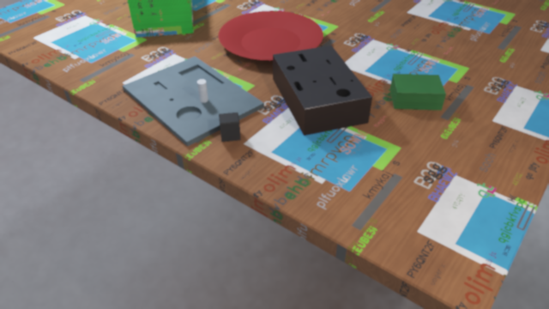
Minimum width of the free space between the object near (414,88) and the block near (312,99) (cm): 5.2
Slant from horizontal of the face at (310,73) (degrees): 0
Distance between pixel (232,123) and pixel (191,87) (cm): 14.7
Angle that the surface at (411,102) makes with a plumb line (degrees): 0
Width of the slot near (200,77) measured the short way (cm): 4.0
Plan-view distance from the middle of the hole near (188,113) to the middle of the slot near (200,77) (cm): 10.0
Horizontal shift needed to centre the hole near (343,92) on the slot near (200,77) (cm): 24.4
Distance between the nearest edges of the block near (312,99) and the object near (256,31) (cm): 2.4
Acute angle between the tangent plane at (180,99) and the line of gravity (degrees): 90
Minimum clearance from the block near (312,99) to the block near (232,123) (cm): 8.6
